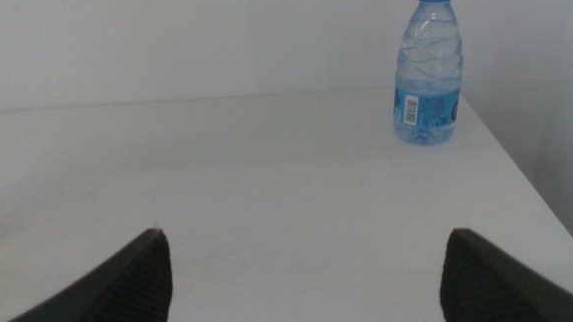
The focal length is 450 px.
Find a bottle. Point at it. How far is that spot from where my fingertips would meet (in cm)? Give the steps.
Where the fingertips would meet: at (308, 261), depth ≈ 11.9 cm
Bottle: at (429, 57), depth ≈ 43.6 cm
Ahead = object depth - fingertip depth = 43.6 - 11.9 = 31.7 cm
Right of the fingertips ≈ 13.5 cm
Down from the fingertips ≈ -11.4 cm
Distance = sqrt(ahead^2 + right^2 + down^2) = sqrt(31.7^2 + 13.5^2 + (-11.4)^2) = 36.3 cm
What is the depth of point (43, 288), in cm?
34.6
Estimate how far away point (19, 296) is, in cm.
33.9
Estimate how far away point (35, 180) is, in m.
0.47
